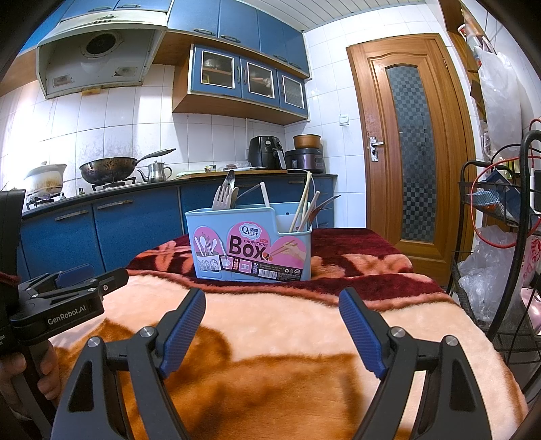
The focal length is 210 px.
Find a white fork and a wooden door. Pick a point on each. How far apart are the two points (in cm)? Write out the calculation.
White fork: pixel (221, 198), depth: about 29.6 cm
Wooden door: pixel (412, 142), depth: about 105.2 cm
Gap across the image: about 116.5 cm
Depth gap = 105.2 - 29.6 = 75.6 cm
Distance = sqrt(gap across the image^2 + depth gap^2) = sqrt(116.5^2 + 75.6^2) = 138.9 cm
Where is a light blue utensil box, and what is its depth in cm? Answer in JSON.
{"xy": [250, 244], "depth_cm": 28.9}
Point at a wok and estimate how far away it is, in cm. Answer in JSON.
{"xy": [108, 169], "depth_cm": 67.5}
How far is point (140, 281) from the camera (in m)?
0.30
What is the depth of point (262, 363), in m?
0.15
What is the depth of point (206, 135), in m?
1.34
